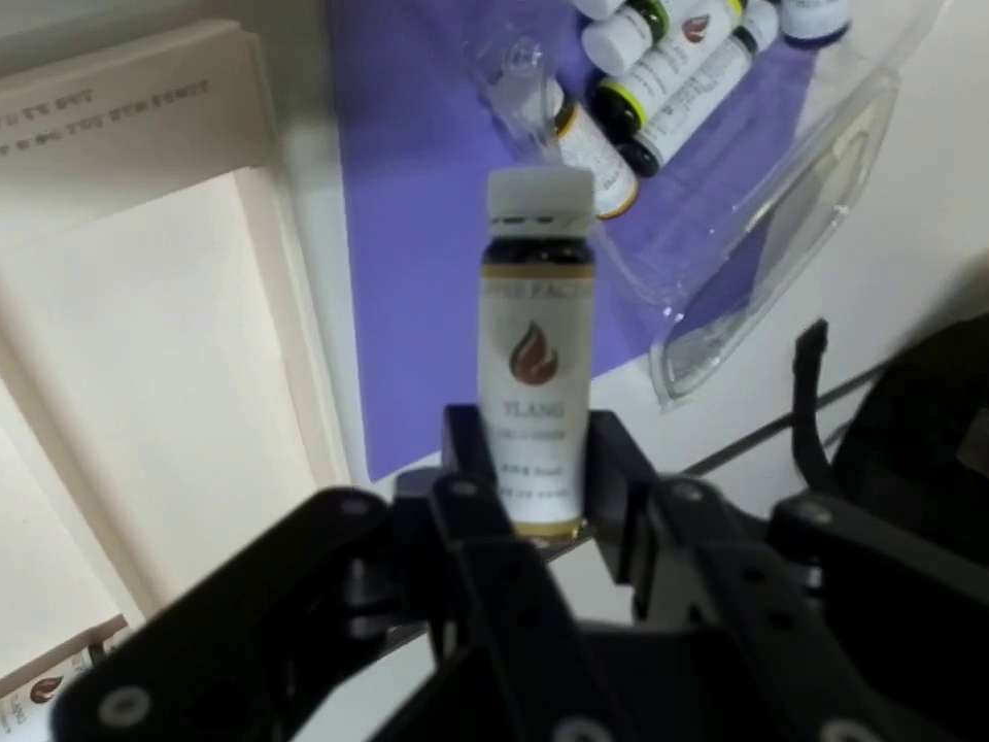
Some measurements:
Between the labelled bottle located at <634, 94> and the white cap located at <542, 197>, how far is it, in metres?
0.155 metres
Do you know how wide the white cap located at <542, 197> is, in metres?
0.014 metres
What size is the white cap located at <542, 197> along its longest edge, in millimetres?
21 millimetres
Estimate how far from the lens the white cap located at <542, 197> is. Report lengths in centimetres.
15.4 centimetres
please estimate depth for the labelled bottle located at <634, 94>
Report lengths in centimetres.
28.0 centimetres
